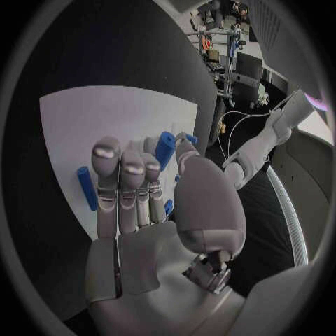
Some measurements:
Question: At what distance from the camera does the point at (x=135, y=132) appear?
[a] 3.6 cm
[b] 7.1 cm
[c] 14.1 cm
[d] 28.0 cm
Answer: c

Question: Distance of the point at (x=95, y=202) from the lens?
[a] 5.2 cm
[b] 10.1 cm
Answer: b

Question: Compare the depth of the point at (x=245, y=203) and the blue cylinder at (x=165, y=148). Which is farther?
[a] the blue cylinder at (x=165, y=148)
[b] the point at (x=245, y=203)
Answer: b

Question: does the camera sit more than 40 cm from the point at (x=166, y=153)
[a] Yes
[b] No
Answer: b

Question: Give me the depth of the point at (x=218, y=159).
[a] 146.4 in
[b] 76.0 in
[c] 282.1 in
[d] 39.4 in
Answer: b

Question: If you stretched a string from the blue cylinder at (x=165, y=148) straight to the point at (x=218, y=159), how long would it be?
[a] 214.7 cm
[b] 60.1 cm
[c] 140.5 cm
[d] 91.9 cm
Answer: a

